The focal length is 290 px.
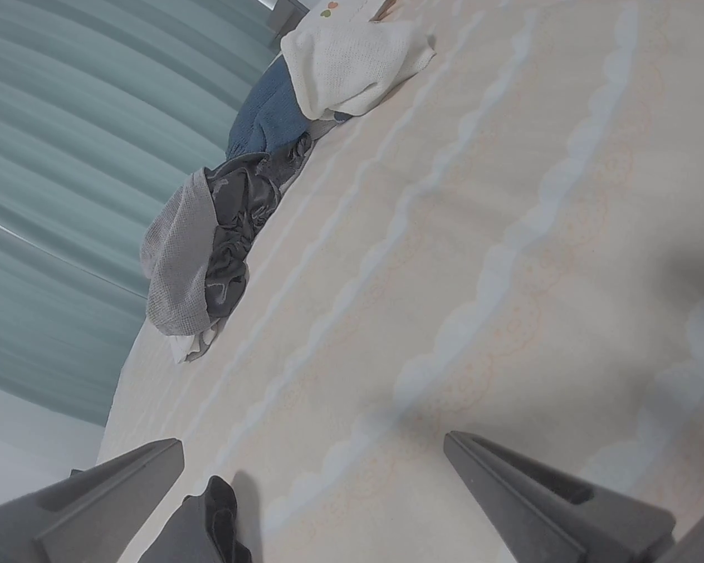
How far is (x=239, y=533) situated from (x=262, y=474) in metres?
0.048

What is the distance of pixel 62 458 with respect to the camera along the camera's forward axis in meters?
1.352

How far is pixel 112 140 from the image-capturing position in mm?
1027

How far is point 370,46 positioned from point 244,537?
0.413 m

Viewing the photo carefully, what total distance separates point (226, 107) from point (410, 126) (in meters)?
1.392

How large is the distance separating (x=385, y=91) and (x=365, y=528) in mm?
337

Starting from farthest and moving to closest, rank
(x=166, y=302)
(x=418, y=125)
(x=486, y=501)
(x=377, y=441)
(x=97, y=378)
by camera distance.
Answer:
1. (x=97, y=378)
2. (x=166, y=302)
3. (x=418, y=125)
4. (x=377, y=441)
5. (x=486, y=501)

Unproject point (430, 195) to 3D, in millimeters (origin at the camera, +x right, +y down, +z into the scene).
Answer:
(47, -51, 168)

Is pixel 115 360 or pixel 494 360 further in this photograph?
pixel 115 360

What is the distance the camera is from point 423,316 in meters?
0.135

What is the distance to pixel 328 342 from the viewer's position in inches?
6.86

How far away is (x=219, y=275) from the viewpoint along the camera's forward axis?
1.042 feet

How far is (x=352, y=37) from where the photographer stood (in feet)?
0.779

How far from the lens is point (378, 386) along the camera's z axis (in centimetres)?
13.4

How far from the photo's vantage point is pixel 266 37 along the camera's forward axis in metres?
1.127

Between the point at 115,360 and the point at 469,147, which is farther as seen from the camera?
the point at 115,360

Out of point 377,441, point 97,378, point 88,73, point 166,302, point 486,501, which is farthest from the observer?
point 97,378

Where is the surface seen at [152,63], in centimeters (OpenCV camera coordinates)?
(-87.1, -103.3, 94.8)

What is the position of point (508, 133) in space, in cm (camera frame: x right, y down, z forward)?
(8.8, -8.1, 14.3)

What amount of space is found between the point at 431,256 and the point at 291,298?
0.124 m

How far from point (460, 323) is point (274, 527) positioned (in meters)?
0.151

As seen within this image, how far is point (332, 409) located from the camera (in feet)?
0.481

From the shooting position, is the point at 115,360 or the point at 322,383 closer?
the point at 322,383
